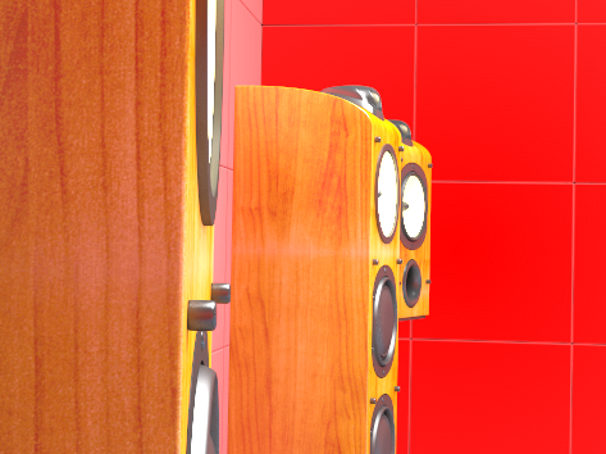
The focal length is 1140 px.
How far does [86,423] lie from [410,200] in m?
2.10

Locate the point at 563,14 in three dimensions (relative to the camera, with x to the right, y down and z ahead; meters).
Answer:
(0.82, -0.67, 3.55)

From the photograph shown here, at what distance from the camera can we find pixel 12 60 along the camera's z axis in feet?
1.08

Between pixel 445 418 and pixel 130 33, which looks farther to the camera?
pixel 445 418

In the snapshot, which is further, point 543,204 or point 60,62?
point 543,204

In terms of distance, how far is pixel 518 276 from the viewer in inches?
140

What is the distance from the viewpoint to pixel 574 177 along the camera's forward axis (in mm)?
3540

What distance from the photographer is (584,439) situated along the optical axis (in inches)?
138

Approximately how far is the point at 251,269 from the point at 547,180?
1.95 meters

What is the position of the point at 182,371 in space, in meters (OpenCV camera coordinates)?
(-0.03, 0.04, 0.33)

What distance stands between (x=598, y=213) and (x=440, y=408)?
0.79m

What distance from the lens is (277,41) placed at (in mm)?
3673

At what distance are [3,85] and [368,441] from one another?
1.49 metres

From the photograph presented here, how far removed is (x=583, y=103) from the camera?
354 cm

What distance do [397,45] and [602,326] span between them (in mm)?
1090

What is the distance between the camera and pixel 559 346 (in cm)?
353

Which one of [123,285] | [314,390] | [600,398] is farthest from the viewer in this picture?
[600,398]

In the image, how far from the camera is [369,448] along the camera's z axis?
176 centimetres

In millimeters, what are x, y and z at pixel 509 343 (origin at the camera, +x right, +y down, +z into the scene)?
(646, 363, 3555)

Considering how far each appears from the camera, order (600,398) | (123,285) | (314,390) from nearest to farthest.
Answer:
(123,285) → (314,390) → (600,398)

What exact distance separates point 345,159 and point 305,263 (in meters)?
0.17

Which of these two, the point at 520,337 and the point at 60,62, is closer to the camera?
the point at 60,62

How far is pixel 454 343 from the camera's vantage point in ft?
11.7
